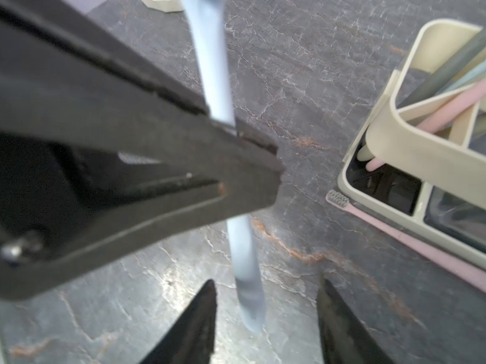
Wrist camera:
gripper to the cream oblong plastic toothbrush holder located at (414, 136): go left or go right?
right
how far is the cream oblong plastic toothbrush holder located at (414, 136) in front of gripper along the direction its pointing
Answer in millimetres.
38
